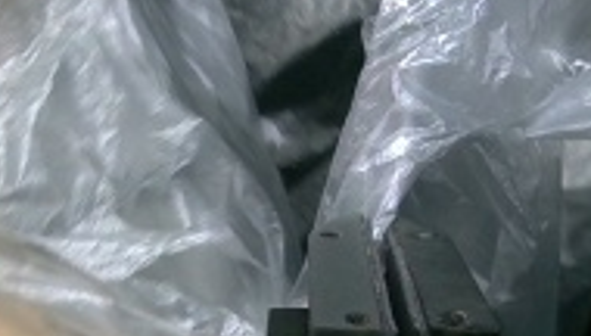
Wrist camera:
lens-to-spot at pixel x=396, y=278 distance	95mm
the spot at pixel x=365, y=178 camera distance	130mm
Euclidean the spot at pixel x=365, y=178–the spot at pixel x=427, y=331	55mm
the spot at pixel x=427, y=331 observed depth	78mm
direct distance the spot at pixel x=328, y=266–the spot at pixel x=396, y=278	10mm
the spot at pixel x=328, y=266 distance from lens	95mm
